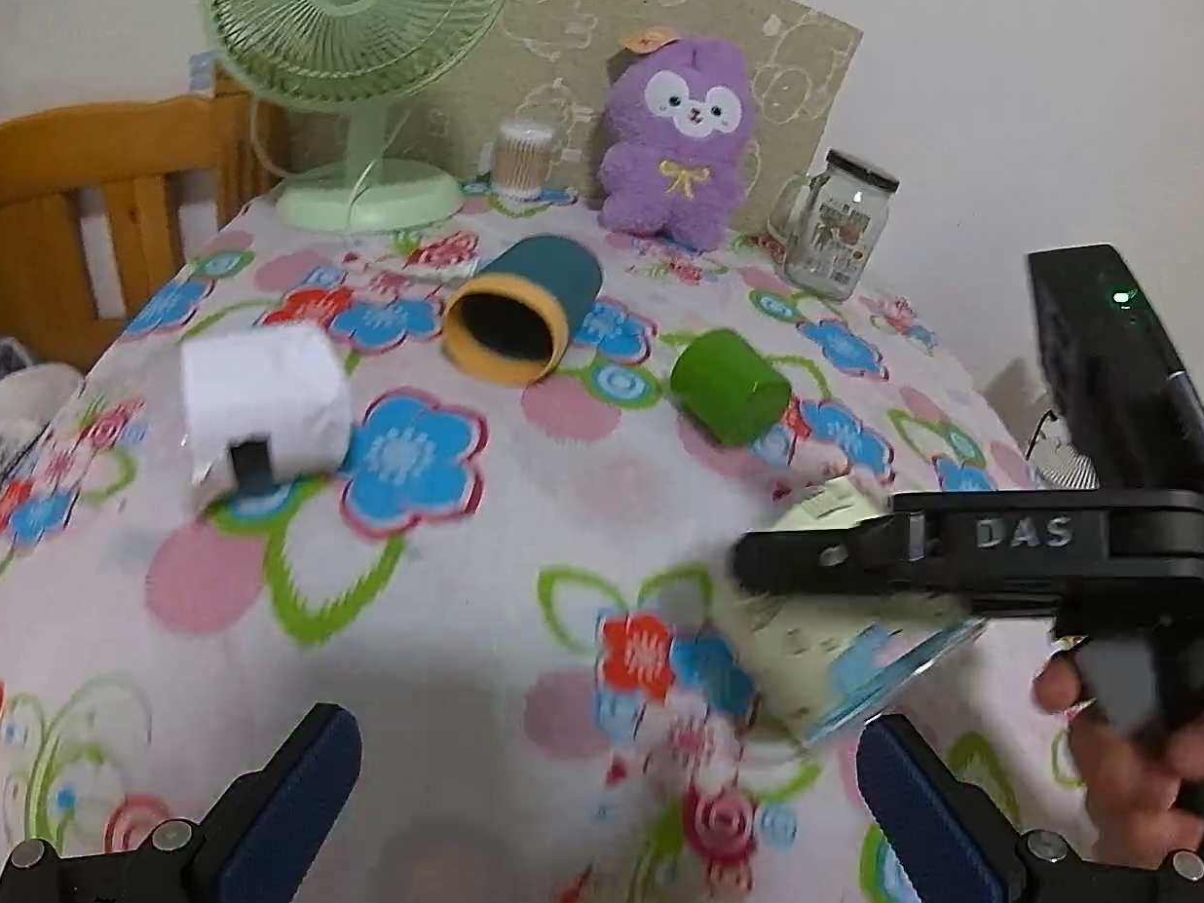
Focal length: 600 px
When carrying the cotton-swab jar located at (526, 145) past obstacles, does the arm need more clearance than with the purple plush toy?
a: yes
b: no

b

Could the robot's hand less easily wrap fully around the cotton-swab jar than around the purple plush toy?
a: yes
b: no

b

